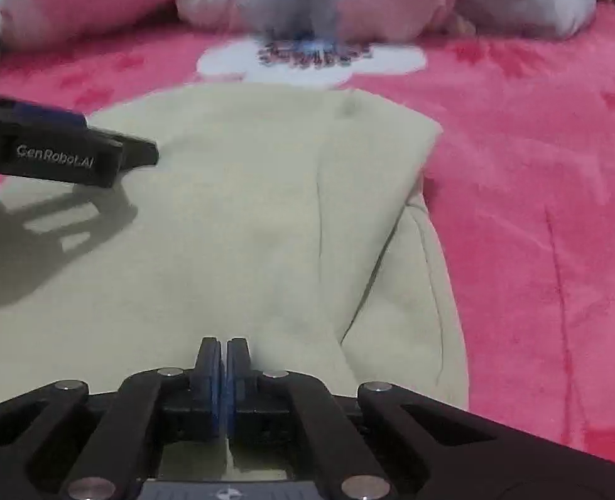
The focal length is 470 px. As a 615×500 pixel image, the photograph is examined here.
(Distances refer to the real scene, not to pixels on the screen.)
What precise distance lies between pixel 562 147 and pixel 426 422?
1.007 feet

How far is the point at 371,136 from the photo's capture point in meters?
0.21

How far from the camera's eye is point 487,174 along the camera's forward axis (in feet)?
0.93

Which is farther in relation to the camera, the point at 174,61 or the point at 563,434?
the point at 174,61

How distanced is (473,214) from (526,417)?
0.12 m

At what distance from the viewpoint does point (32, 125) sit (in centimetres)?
13.8

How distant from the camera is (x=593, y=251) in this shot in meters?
0.23

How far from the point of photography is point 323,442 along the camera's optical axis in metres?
0.07

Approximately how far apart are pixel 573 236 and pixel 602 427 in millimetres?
119

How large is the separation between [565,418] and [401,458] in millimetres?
120

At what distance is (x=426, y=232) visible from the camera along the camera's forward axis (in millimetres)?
173

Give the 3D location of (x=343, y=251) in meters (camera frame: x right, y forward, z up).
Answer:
(0.013, 0.166, -0.001)

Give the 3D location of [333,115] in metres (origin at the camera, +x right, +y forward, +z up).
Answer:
(0.014, 0.228, 0.066)

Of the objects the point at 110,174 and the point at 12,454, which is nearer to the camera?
the point at 12,454

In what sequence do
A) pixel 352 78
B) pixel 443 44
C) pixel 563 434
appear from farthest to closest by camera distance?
pixel 443 44 > pixel 352 78 > pixel 563 434

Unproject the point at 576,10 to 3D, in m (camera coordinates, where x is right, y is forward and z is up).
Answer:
(0.394, 0.517, 0.325)

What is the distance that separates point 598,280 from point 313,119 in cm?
16.9

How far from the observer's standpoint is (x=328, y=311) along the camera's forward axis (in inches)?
6.05

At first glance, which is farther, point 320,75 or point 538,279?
point 320,75

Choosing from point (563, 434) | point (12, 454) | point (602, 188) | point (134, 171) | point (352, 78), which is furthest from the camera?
point (352, 78)

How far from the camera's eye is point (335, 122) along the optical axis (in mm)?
223

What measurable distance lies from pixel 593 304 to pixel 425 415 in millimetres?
160

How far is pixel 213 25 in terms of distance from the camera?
0.53 m
